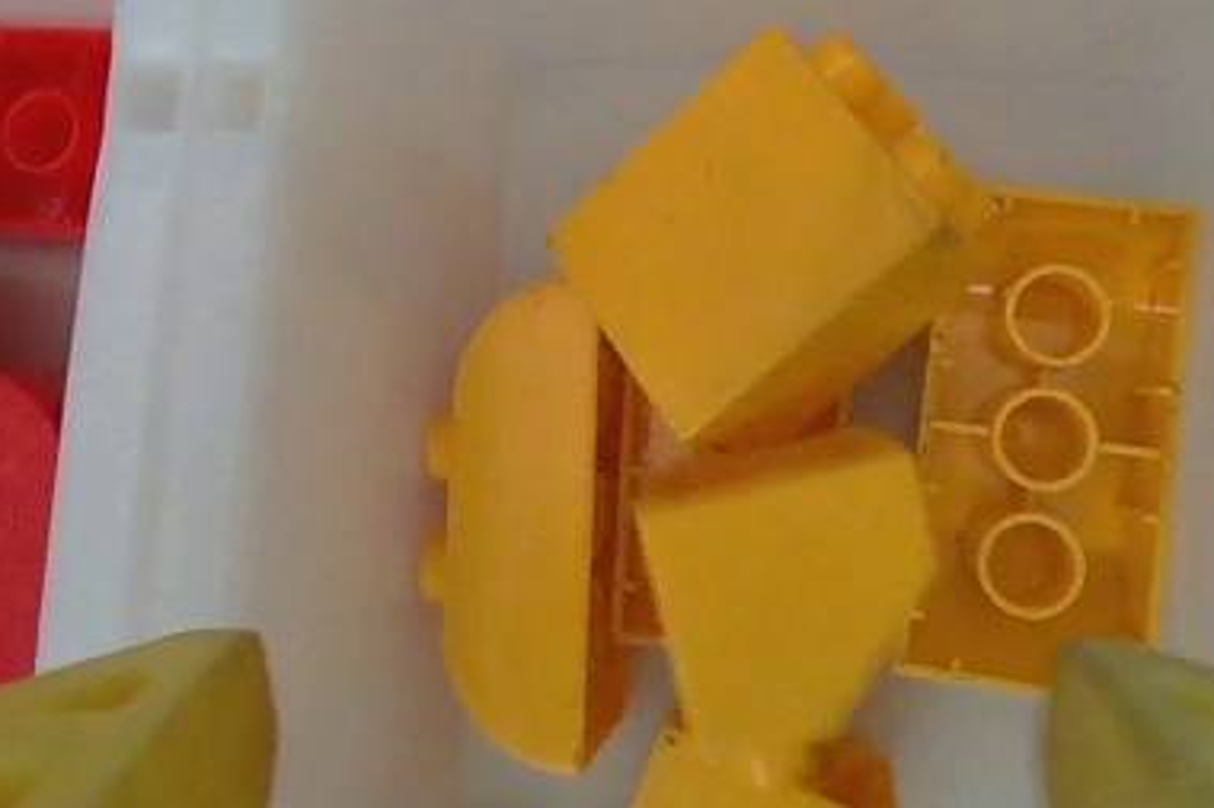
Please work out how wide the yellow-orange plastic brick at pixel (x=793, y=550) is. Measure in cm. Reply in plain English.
The yellow-orange plastic brick at pixel (x=793, y=550): about 3.0 cm.
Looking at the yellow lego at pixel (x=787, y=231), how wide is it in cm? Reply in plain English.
Best guess: 4.3 cm.
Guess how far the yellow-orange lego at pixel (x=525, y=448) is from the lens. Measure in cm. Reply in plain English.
Estimated at 15.7 cm.
